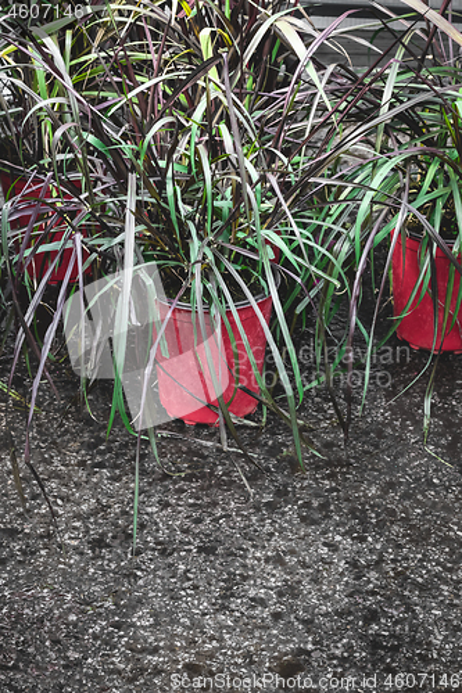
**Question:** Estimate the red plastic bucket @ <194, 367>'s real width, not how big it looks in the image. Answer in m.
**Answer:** 0.25

